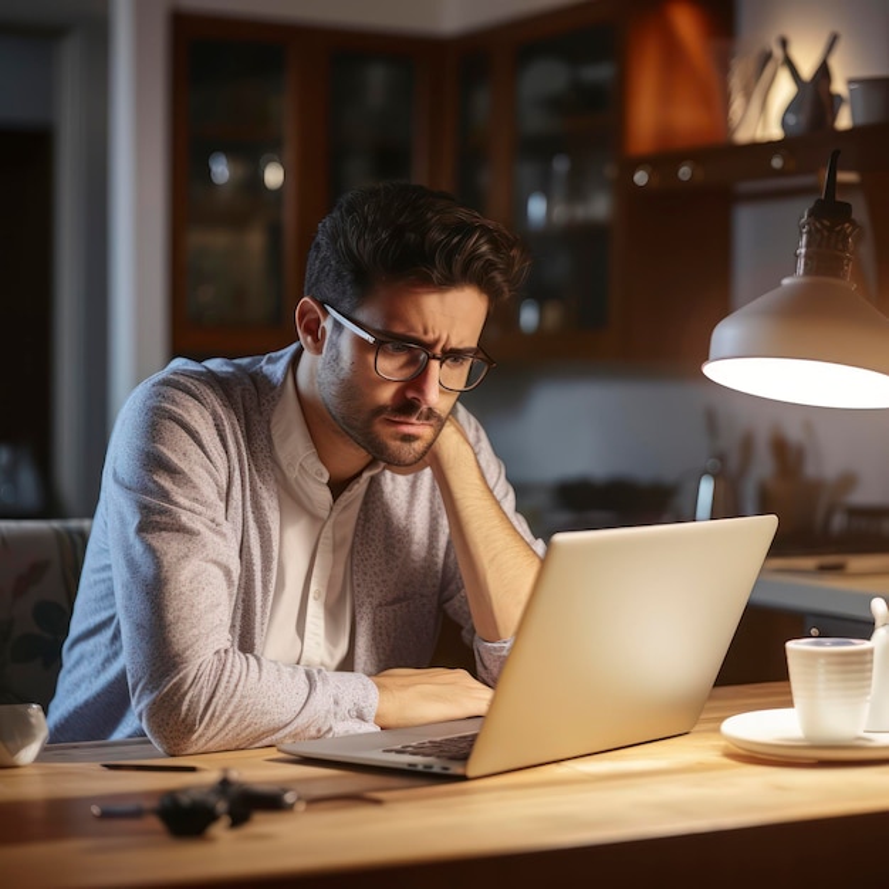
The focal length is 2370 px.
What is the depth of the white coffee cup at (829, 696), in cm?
204.0
